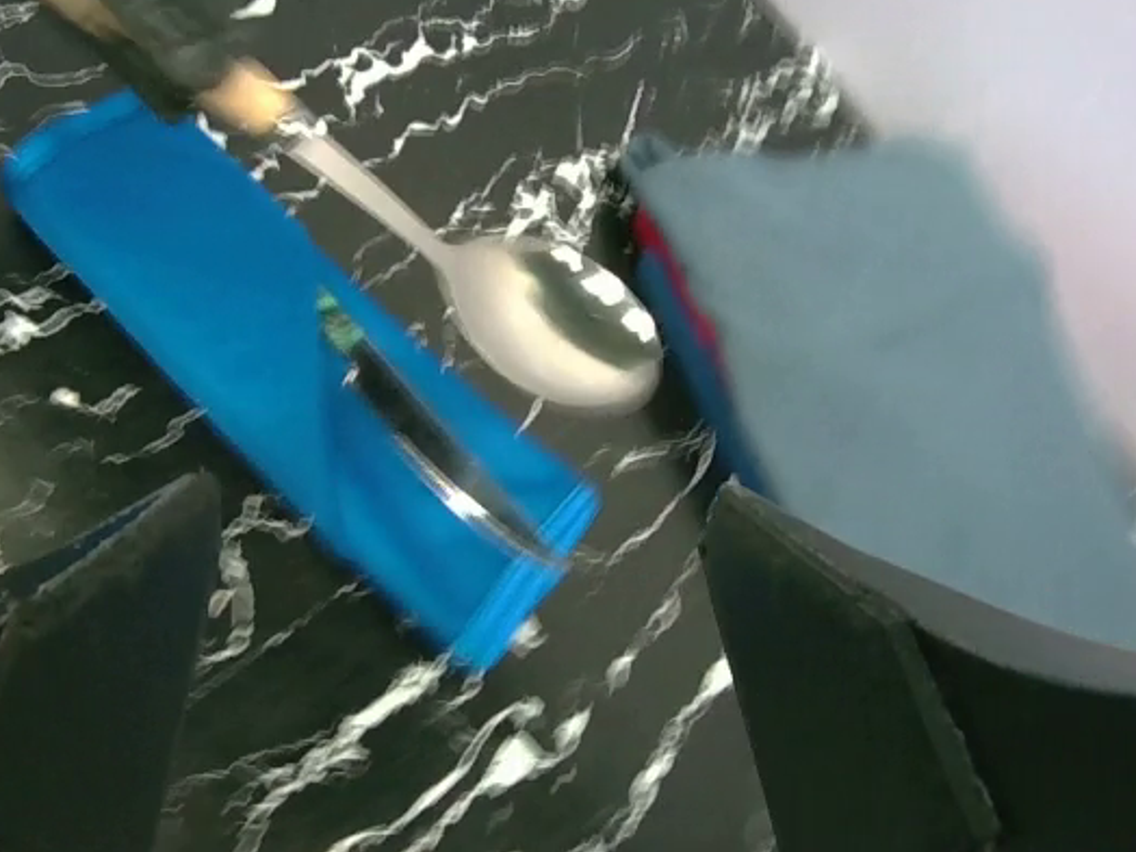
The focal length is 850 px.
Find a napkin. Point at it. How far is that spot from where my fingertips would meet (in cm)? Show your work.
Where the fingertips would meet: at (453, 504), depth ≈ 14.9 cm
Napkin: at (163, 226), depth ≈ 31.4 cm
Ahead = object depth - fingertip depth = 31.4 - 14.9 = 16.5 cm
Right of the fingertips ≈ -10.9 cm
Down from the fingertips ≈ -8.1 cm
Total distance = sqrt(ahead^2 + right^2 + down^2) = sqrt(16.5^2 + (-10.9)^2 + (-8.1)^2) = 21.4 cm
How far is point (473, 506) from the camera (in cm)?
33.0
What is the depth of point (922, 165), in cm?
47.7
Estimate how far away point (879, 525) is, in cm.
37.1
